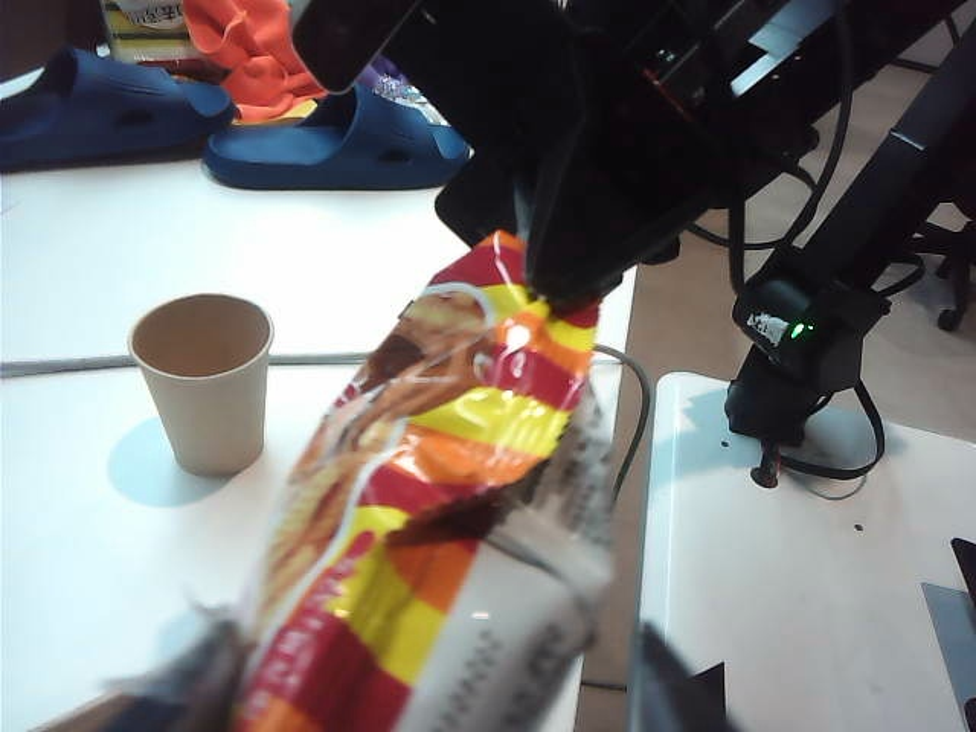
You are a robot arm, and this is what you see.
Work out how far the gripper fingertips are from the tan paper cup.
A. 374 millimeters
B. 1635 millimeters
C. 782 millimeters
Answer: A. 374 millimeters
